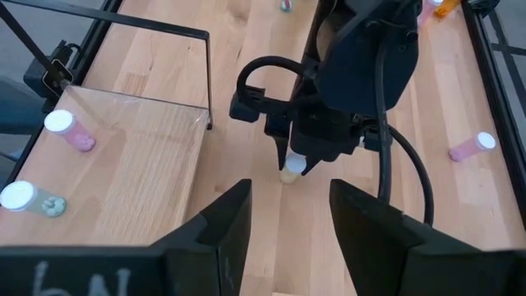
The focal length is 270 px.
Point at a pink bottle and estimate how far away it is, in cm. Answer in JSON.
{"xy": [61, 123], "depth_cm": 27.5}
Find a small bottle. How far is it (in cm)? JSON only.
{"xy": [22, 197], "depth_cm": 24.2}
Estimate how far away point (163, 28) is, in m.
0.25
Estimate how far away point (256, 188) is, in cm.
38.2
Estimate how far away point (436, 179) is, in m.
0.42
